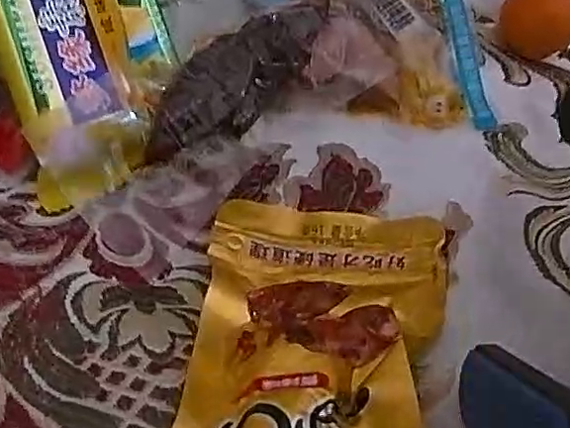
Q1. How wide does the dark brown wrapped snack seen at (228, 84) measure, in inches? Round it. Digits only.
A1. 1

